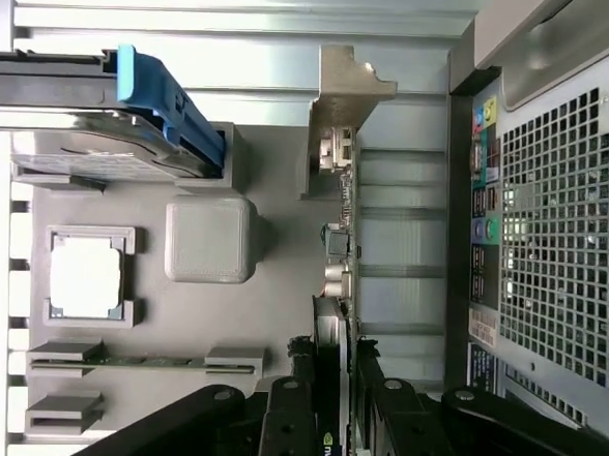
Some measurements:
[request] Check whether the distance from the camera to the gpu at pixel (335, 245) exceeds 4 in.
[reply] yes
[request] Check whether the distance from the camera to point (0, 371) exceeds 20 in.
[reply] no
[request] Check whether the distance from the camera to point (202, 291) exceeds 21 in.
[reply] no
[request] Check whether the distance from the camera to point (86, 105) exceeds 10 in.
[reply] no
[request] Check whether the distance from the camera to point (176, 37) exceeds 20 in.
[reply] no
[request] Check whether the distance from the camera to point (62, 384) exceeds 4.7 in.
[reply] yes
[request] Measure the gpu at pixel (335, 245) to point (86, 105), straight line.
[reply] approximately 3.7 in
